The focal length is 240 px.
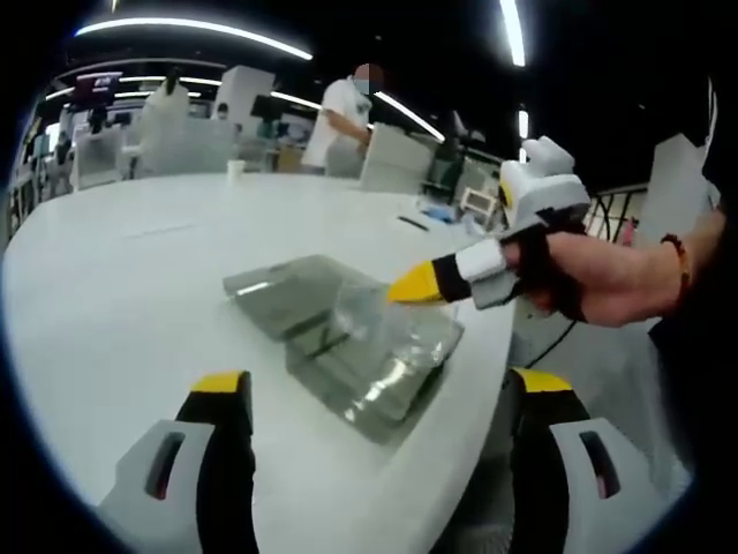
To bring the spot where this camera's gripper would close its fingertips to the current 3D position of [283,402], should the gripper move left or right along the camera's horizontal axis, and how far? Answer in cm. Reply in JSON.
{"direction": "left", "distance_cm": 7.8}

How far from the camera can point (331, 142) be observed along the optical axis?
1389mm

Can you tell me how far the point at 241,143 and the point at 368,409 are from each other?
303.9 centimetres

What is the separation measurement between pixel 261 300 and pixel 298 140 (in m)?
5.12

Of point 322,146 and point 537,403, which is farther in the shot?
point 322,146

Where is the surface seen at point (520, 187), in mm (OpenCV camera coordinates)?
(109, -63, 159)

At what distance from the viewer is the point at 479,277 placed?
0.15 m

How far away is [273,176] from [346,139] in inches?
24.72

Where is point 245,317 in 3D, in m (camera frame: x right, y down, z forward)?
(-0.151, 0.055, 0.243)

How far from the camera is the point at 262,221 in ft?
1.65

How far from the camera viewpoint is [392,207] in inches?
40.84

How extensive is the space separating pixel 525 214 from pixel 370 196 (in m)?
1.01

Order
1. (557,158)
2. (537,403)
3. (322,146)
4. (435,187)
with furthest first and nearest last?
1. (435,187)
2. (322,146)
3. (557,158)
4. (537,403)

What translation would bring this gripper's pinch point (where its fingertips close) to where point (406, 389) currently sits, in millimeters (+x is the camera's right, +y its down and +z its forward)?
(30, 71, 100)

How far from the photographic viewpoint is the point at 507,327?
15.38 inches

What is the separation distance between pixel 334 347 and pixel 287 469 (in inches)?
5.56

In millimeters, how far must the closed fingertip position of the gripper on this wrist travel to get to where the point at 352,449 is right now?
96

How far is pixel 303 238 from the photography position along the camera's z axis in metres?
0.48

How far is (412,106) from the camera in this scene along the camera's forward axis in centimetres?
439.6

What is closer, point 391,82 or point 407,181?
point 407,181

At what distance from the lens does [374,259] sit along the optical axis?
48.6cm

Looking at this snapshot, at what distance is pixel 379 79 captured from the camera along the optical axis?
132.2 cm

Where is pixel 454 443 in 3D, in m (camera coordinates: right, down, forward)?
(0.069, 0.159, 0.174)

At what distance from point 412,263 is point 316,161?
1288 millimetres

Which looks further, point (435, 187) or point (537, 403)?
point (435, 187)

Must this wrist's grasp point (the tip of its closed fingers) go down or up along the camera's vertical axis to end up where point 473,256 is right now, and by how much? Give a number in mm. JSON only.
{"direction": "up", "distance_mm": 58}

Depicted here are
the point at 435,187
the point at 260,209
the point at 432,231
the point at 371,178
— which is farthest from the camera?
the point at 435,187
